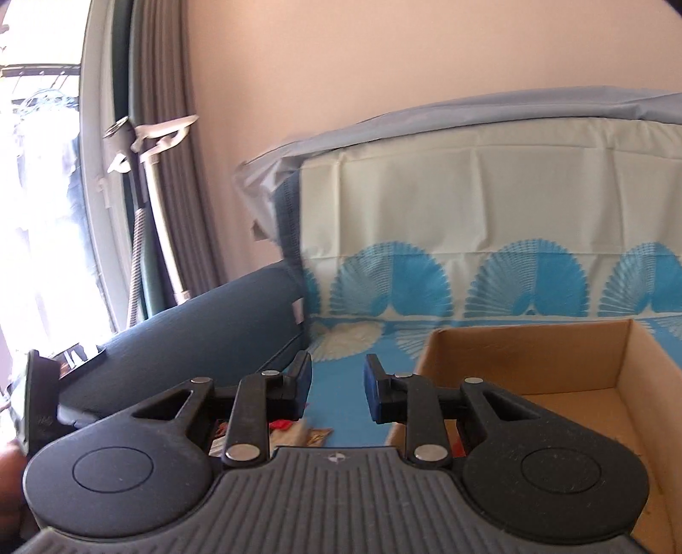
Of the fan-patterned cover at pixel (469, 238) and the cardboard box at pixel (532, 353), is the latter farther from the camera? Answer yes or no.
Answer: No
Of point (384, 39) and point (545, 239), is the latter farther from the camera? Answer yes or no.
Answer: No
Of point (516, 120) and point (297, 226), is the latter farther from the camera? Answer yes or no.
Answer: Yes
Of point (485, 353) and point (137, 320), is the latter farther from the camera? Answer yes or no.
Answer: Yes
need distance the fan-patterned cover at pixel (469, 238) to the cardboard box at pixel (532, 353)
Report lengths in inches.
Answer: 12.3
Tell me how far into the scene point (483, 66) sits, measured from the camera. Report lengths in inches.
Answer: 23.9
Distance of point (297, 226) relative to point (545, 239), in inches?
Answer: 21.5
